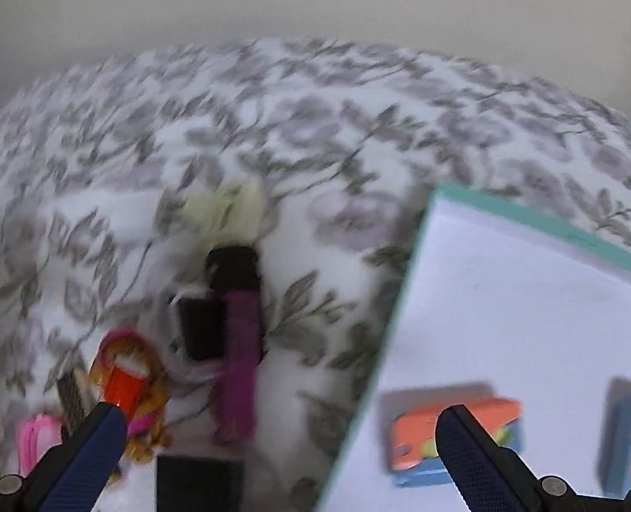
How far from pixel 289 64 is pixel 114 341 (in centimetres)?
35.8

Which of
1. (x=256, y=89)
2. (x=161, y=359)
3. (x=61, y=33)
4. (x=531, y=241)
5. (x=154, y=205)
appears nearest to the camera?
(x=161, y=359)

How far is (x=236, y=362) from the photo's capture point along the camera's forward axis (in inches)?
7.40

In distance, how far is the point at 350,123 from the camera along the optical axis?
0.323m

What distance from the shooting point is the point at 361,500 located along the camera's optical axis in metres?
0.162

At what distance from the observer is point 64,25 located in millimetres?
495

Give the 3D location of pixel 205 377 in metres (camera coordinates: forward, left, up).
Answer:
(0.187, 0.059, -0.065)

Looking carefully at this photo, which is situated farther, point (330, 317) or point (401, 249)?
point (401, 249)

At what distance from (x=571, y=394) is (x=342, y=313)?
156 mm

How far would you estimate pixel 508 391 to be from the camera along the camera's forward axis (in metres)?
0.186

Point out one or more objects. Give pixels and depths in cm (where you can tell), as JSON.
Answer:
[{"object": "purple bar", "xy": [240, 373], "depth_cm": 18.7}, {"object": "teal-rimmed white tray", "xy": [418, 257]}, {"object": "black toy car", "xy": [233, 266], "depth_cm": 21.2}, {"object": "black plug adapter", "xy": [199, 500], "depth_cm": 14.5}]

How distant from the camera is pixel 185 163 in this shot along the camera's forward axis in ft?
1.007

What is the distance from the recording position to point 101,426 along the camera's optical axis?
0.260ft

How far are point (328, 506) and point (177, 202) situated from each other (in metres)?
0.241

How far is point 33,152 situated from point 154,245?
12.56 inches

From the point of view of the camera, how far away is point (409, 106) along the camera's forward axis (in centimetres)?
33.3

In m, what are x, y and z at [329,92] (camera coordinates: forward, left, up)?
(0.347, -0.017, 0.163)

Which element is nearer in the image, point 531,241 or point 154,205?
point 531,241
